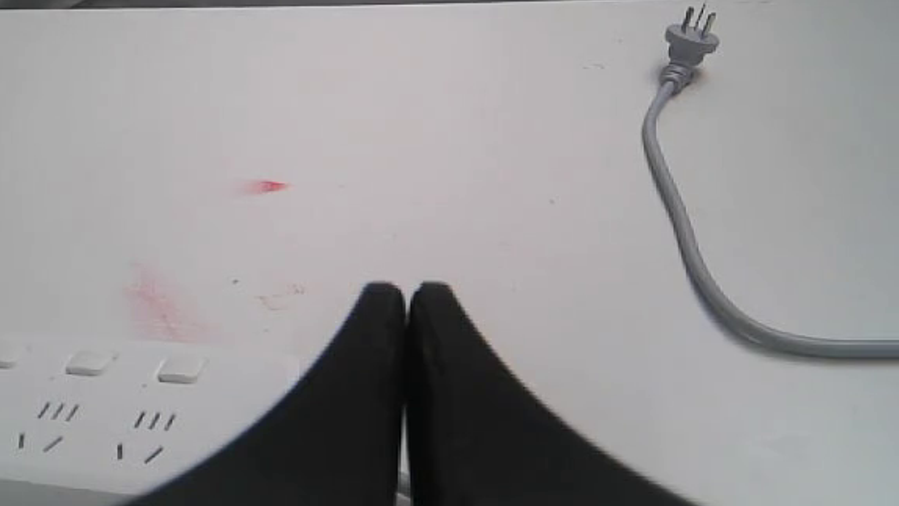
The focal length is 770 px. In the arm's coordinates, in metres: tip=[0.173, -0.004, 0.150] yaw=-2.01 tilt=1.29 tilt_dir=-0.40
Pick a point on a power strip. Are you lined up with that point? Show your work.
Power strip: pixel (39, 422)
Spot straight below the gripper: below the image
Offset right in the image ≈ -0.159 m
Offset up in the image ≈ 0.110 m
Image right, in the arm's axes = (cos(yaw), sin(yaw)) = (cos(-2.01), sin(-2.01)) = (-0.425, -0.905)
Image up, in the arm's axes = (-sin(yaw), cos(yaw)) = (0.905, -0.425)
Move = offset right × image right + offset up × image up = -0.159 × (-0.425, -0.905) + 0.110 × (0.905, -0.425) = (0.167, 0.097) m
Goal = tip + move = (0.173, -0.004) + (0.167, 0.097) = (0.340, 0.093) m
Distance to move = √(0.167² + 0.097²) = 0.193 m
Lined up (within 0.02 m)? 0.193 ≥ 0.02, so no
